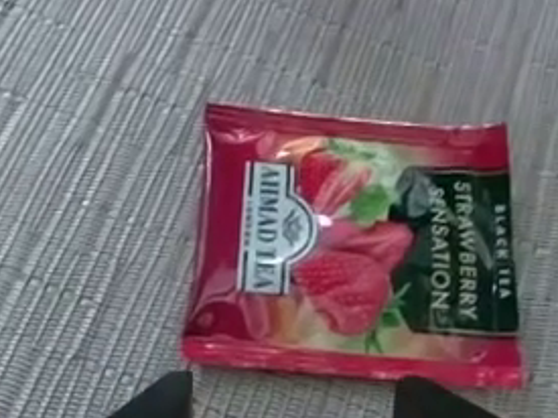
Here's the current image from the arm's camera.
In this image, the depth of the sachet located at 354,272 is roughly 6.2 in.
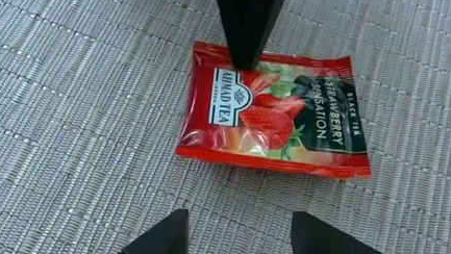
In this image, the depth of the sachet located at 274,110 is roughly 5.7 in.
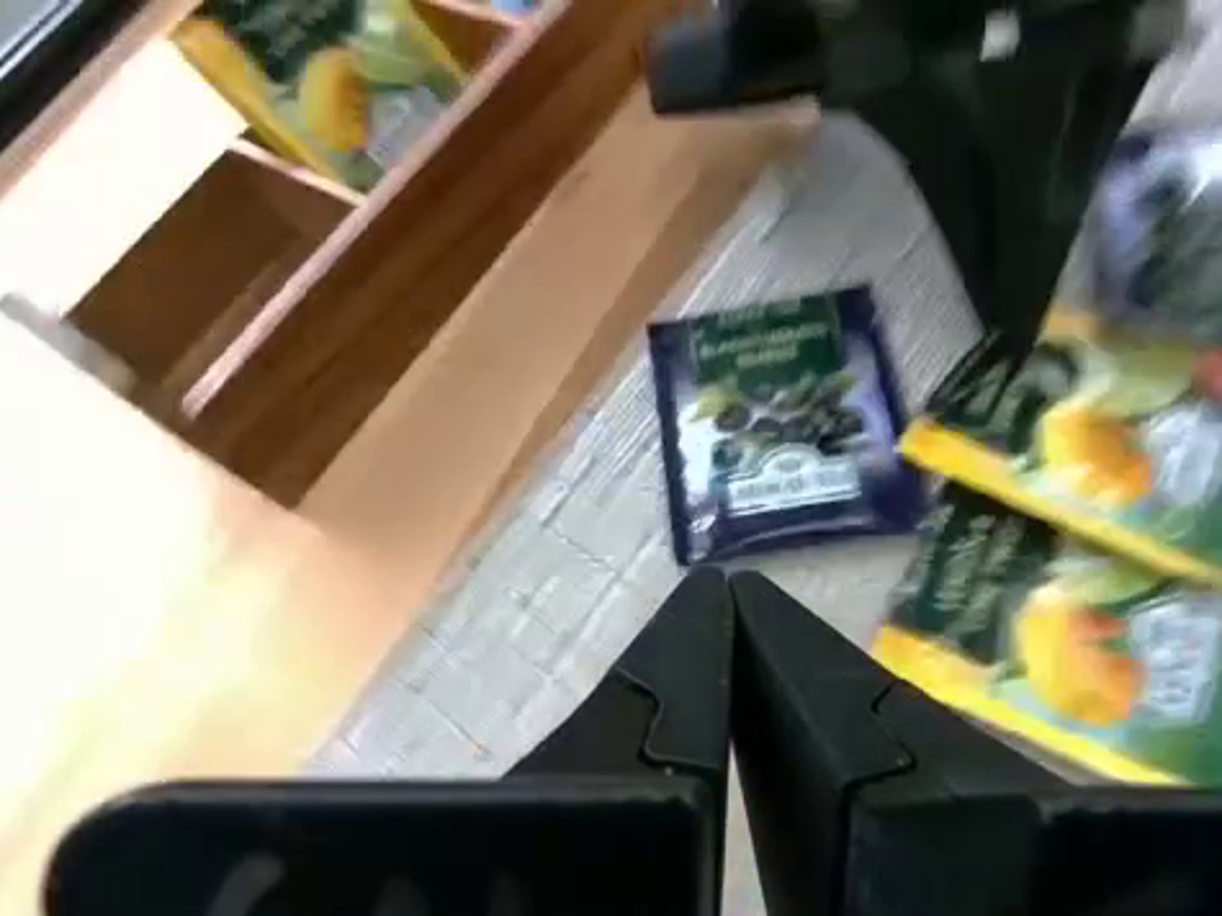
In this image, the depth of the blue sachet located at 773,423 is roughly 9.2 in.
